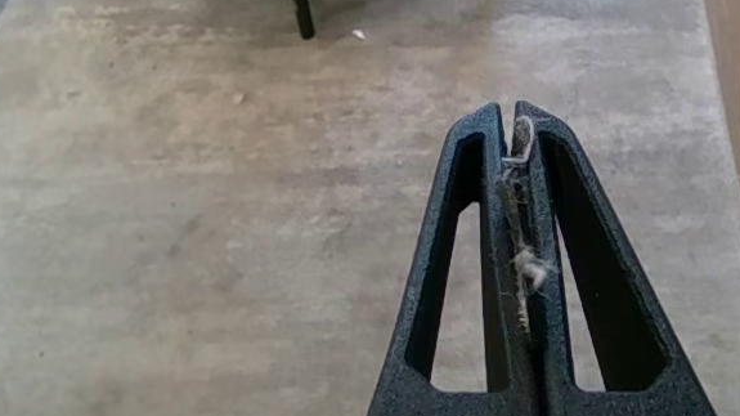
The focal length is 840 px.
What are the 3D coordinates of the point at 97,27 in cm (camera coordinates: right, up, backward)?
(-56.6, 37.8, -177.2)

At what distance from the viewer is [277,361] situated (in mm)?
1241

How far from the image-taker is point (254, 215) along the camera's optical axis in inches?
55.28

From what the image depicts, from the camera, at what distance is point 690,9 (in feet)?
4.889

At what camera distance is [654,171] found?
1299 mm

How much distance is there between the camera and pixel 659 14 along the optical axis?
1.495 metres

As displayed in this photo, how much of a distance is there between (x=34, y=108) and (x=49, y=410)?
0.650 metres

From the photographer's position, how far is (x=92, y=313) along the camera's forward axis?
1354 mm

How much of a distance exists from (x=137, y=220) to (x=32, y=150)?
0.303m

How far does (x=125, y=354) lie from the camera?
1.298 meters

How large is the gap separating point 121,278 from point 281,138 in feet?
1.171

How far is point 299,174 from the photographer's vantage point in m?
1.436

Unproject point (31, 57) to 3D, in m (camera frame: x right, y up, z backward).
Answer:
(-0.692, 0.311, -1.755)

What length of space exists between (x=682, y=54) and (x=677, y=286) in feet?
1.565

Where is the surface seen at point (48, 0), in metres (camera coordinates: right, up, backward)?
(-0.699, 0.454, -1.857)

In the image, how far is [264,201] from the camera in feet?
4.651

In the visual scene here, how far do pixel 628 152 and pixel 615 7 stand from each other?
0.355 metres

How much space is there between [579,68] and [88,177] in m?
0.899
